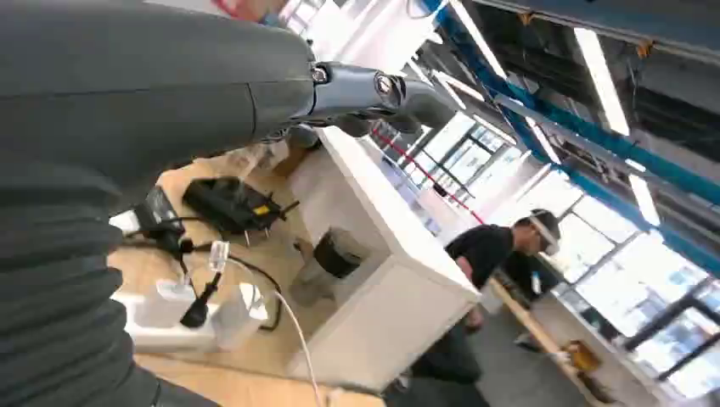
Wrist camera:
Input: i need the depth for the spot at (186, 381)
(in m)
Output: 0.400 m
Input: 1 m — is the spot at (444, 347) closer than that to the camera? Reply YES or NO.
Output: NO
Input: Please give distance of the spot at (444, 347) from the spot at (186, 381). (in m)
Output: 1.609 m
